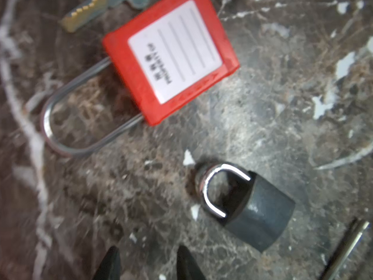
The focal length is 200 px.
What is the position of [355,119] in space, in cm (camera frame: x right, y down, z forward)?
(9.5, -1.1, 13.8)

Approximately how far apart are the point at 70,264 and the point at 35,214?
3.2cm

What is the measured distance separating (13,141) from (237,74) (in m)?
0.118

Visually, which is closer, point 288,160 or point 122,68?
point 122,68

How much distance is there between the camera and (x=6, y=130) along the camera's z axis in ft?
0.262

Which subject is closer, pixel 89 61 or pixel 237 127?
pixel 89 61

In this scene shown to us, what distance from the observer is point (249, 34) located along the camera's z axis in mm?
112

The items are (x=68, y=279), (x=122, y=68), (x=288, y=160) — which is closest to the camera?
(x=122, y=68)

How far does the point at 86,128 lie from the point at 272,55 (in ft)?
0.340

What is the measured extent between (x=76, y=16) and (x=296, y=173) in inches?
5.56

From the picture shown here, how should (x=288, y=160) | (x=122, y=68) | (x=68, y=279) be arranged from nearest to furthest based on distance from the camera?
(x=122, y=68) < (x=68, y=279) < (x=288, y=160)

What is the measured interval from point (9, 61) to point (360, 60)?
18.4 centimetres

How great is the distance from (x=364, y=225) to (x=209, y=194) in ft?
0.338

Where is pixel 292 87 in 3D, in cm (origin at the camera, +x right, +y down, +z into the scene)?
(5.6, -2.7, 12.3)

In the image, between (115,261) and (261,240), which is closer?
(115,261)

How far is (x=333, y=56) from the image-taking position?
12.8cm

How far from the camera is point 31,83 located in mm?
82

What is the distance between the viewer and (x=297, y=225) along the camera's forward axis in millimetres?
135

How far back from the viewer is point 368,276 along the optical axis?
0.510 ft

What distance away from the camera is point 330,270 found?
143 millimetres

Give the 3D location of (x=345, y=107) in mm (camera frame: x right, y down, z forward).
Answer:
(88, -17, 135)

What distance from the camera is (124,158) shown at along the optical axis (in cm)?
9.9

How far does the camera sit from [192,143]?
0.358 ft
